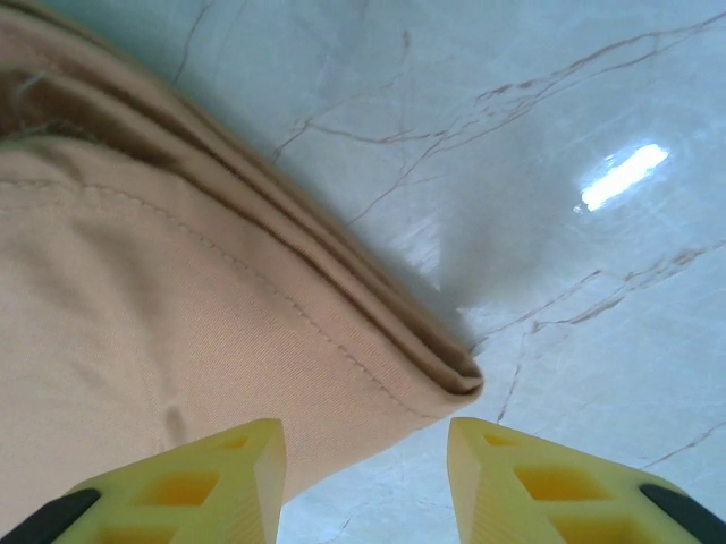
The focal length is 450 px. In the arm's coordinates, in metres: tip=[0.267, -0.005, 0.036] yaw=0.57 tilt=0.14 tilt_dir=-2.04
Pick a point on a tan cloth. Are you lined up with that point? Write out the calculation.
Tan cloth: at (185, 303)
Where the gripper would land: (375, 368)
Error right in the picture ≈ -0.047 m
Error up in the picture ≈ 0.015 m
Picture right, in the arm's axes = (cos(yaw), sin(yaw)) = (cos(0.57), sin(0.57)) = (0.842, 0.540)
Picture up, in the arm's axes = (-sin(yaw), cos(yaw)) = (-0.540, 0.842)
Move = error right * picture right + error up * picture up = -0.047 * (0.842, 0.540) + 0.015 * (-0.540, 0.842) = (-0.048, -0.013) m
Target = tip + move = (0.267, -0.005) + (-0.048, -0.013) = (0.219, -0.018) m
Distance to move = sqrt((-0.048)^2 + (-0.013)^2) = 0.050 m
Lined up (within 0.02 m)? 0.050 >= 0.02, so no
